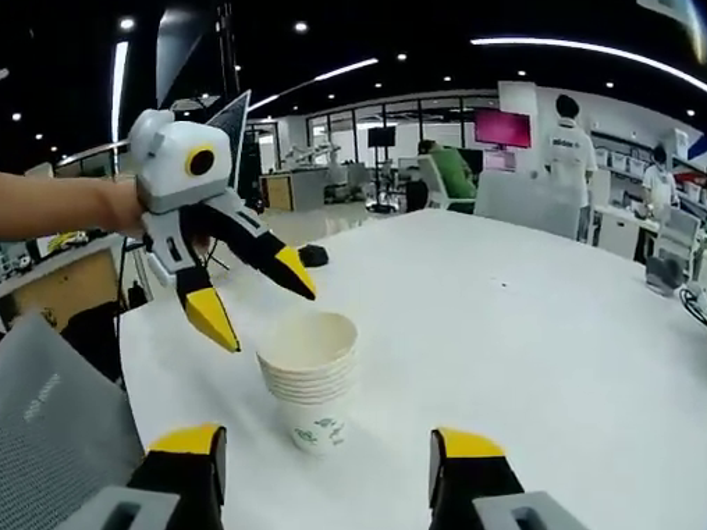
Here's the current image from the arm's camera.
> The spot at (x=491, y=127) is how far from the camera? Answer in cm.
245.6 cm
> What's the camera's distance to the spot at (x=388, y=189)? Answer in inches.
199.1 in
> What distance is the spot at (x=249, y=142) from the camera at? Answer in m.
5.263 m
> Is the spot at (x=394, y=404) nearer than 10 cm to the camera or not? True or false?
false
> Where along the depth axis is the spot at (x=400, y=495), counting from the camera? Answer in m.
0.177 m
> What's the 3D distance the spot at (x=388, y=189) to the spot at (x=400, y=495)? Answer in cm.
514.3 cm
